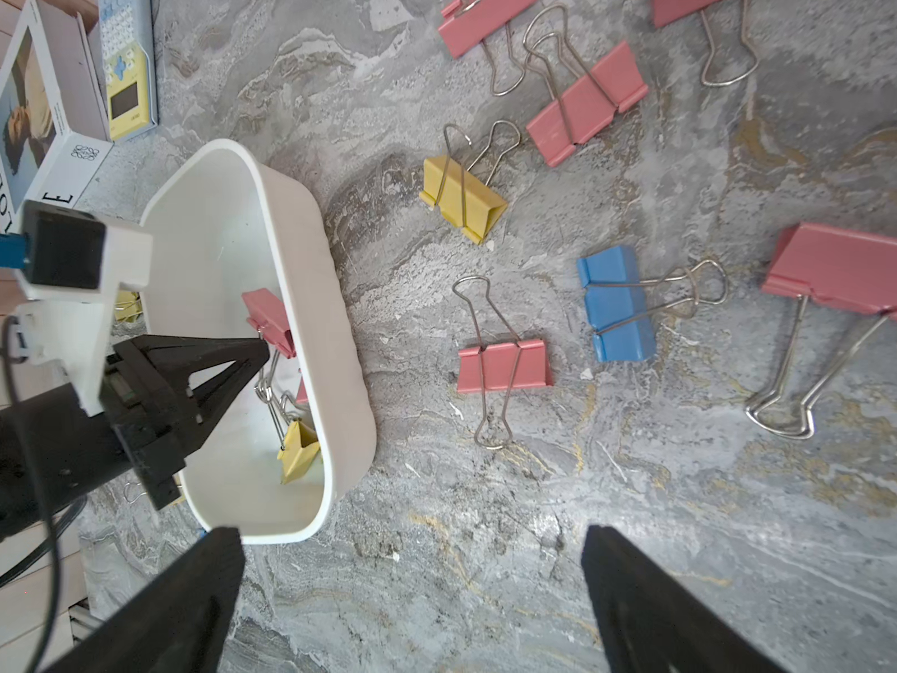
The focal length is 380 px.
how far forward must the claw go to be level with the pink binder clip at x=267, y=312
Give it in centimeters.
18.8 centimeters

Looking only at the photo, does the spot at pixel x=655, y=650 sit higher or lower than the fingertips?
lower

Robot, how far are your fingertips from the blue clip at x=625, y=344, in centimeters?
13.7 centimeters

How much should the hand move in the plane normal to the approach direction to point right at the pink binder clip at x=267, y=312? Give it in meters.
left by 0.110 meters / down by 0.022 meters

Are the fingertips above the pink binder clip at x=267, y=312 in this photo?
no

